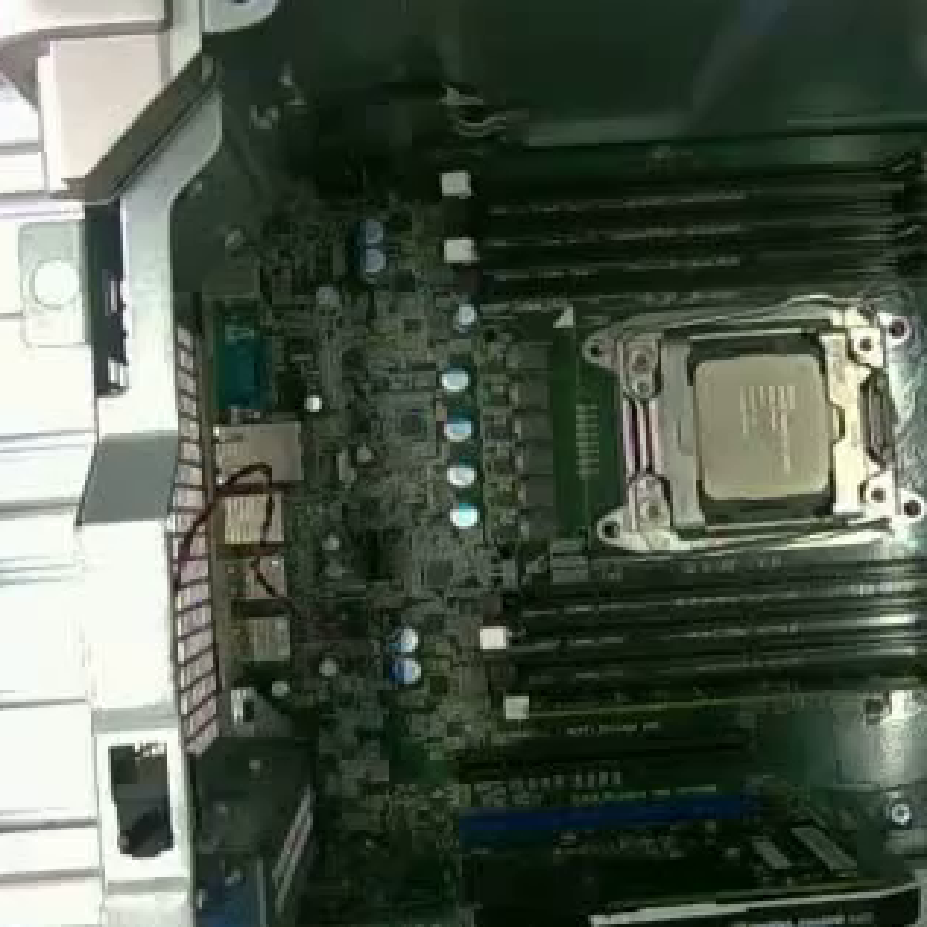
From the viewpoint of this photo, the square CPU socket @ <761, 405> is 35.3 cm away.
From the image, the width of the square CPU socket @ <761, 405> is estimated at 4.1 cm.
